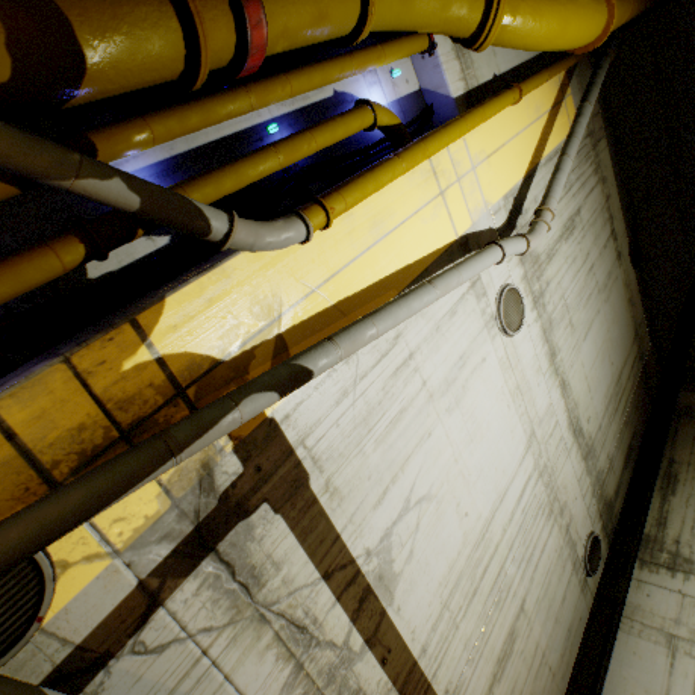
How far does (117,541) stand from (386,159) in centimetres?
397

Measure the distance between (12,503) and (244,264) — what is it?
7.18 ft

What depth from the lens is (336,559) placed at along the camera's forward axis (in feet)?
16.3

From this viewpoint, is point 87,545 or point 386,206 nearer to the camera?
point 87,545

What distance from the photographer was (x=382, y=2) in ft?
16.1

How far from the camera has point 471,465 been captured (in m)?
6.60

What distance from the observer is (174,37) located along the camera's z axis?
3.45m

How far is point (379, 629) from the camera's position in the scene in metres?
5.40

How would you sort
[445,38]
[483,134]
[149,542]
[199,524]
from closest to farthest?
1. [149,542]
2. [199,524]
3. [445,38]
4. [483,134]

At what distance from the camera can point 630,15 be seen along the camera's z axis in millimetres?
7477

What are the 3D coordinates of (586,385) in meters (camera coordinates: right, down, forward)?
(4.88, 0.74, 9.50)

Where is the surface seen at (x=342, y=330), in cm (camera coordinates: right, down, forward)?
(-2, -17, 434)

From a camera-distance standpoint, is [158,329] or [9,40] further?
[158,329]

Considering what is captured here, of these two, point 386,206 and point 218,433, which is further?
point 386,206

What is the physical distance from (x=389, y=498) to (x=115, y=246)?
3.71 meters

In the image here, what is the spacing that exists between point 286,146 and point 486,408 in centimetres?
445

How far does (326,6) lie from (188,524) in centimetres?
468

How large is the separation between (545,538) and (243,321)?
6.76 meters

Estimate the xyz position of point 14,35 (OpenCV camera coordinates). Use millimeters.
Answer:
(-1881, -1789, 2808)

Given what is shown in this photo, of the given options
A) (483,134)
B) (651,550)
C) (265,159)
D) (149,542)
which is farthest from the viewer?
(651,550)

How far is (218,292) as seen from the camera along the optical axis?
158 inches

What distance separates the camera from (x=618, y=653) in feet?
29.4

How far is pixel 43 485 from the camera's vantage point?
10.8 ft
